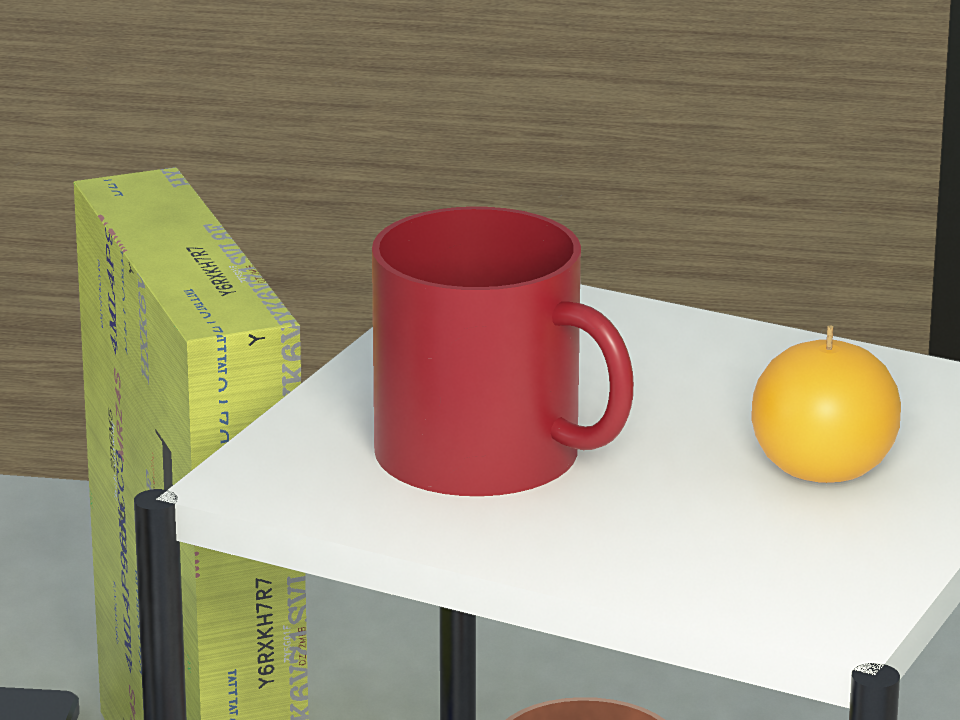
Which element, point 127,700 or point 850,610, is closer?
point 850,610

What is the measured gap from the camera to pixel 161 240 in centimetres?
168.9

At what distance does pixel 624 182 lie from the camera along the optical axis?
182.29 inches

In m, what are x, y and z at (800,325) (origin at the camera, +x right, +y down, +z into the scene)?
(0.383, -0.041, 4.229)

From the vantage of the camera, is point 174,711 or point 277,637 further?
point 277,637

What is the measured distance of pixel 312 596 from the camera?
200.5cm

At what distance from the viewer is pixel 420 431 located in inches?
57.76

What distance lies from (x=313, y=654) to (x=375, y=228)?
2566 mm

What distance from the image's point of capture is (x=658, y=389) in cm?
156.5

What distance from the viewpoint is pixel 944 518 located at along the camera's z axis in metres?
1.456

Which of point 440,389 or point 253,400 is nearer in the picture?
point 440,389

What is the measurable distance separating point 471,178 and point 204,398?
10.014ft

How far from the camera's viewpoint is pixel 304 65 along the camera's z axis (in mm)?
5019

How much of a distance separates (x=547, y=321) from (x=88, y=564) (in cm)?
65.5

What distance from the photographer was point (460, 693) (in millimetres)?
1787

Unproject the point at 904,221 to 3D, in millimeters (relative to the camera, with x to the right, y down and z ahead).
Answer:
(542, -177, 4515)

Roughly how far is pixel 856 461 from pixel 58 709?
57.5cm

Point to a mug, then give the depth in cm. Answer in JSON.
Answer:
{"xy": [485, 352], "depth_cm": 144.4}
